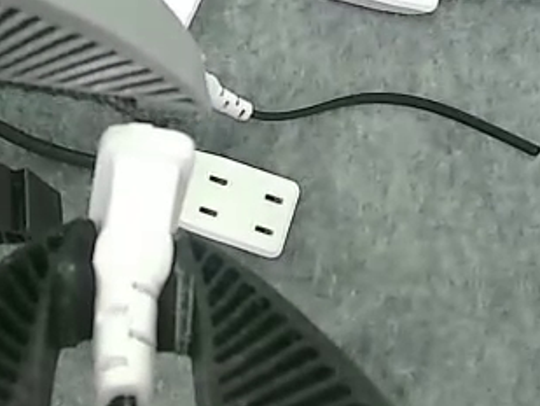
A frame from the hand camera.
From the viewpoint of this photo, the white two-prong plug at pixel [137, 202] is 117 millimetres away.
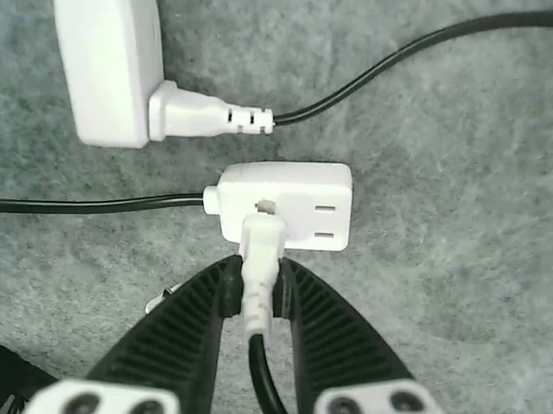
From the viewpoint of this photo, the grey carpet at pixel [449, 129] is 139 millimetres away.
